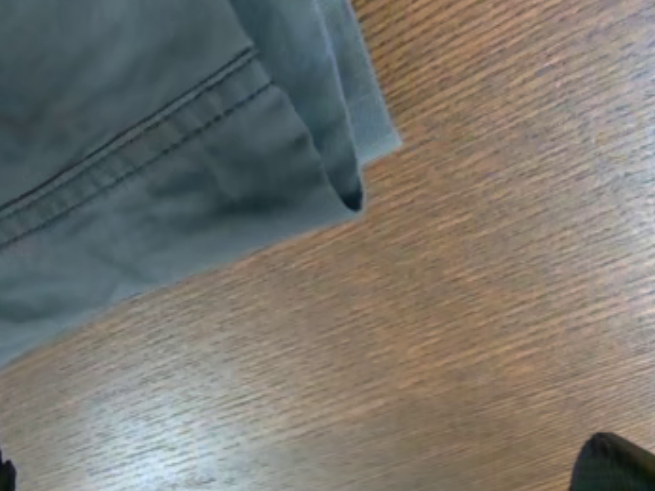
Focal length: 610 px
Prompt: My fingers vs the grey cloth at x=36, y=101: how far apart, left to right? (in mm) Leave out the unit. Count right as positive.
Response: -65

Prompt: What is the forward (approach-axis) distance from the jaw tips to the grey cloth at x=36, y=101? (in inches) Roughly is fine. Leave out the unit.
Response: 3

